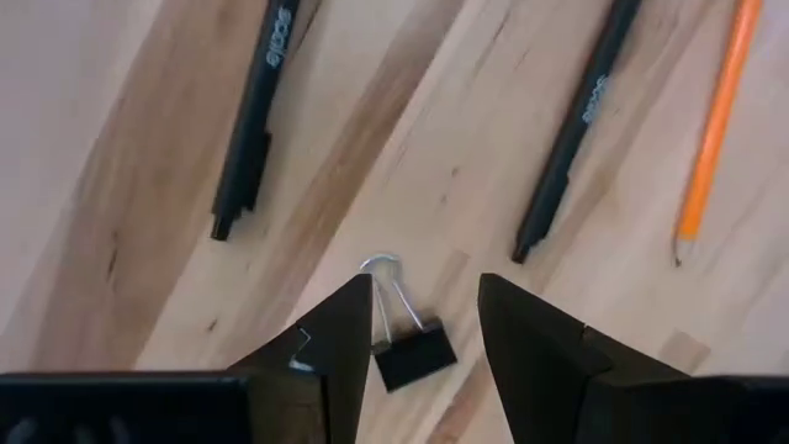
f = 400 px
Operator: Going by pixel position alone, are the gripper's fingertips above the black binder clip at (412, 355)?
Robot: Yes.
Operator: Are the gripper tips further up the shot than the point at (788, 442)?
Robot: Yes.
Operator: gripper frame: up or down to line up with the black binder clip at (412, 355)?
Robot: Down.
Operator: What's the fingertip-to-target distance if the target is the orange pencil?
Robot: 16.0 centimetres.
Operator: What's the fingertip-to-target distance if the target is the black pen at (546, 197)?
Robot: 8.3 centimetres.
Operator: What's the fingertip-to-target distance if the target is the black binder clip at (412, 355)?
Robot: 7.0 centimetres.
